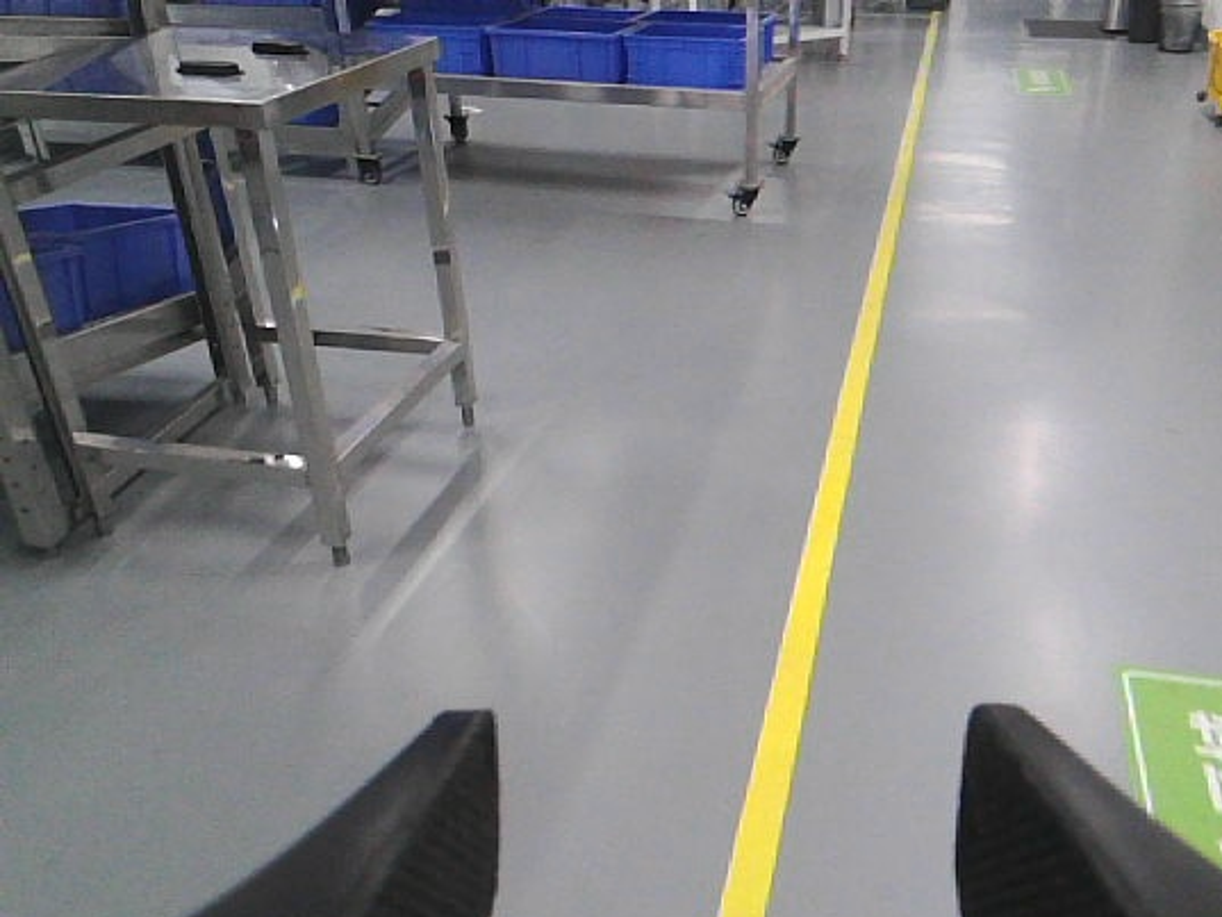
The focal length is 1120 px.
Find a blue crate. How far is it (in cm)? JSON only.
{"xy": [538, 46], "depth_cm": 388.3}
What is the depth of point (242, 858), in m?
1.424
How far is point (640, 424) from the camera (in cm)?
248.6
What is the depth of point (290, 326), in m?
1.761
